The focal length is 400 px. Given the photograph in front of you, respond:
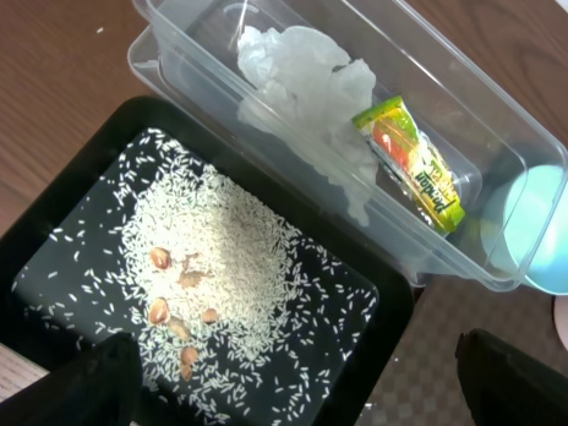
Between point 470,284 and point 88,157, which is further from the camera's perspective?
point 470,284

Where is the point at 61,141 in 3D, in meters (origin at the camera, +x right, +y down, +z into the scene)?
(-0.170, -0.055, 0.307)

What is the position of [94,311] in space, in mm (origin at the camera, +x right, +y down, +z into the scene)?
(-137, 72, 293)

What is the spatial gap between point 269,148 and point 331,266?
11.4 cm

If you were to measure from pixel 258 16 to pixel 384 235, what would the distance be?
225mm

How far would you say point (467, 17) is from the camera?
17.06 inches

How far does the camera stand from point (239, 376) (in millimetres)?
312

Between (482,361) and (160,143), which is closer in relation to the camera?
(482,361)

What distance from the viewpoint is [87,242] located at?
11.72 inches

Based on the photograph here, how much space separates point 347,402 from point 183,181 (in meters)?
0.22

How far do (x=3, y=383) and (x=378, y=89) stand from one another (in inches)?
14.61

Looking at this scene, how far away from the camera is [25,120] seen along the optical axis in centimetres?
30.3

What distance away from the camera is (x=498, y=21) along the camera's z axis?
1.459 ft

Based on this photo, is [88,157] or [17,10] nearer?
[88,157]

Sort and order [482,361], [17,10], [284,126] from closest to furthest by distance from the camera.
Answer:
[482,361]
[284,126]
[17,10]

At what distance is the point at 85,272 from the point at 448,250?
0.26 metres

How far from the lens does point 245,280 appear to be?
323 millimetres

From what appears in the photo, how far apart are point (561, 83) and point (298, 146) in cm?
38.1

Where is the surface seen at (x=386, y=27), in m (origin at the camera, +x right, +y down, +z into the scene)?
(0.080, -0.145, 0.307)

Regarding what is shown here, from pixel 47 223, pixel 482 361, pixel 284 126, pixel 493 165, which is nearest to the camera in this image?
pixel 482 361

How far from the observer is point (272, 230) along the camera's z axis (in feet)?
1.10

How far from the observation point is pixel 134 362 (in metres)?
0.09

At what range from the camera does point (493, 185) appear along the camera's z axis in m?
0.36
